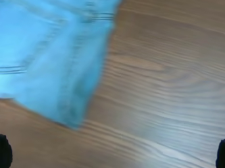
What's the distance to the denim shorts at column 32, row 35 from the camera position?
Answer:
Approximately 347 mm
Left or right: which way must the jaws travel to line up with the denim shorts at column 32, row 35?
Answer:
Left
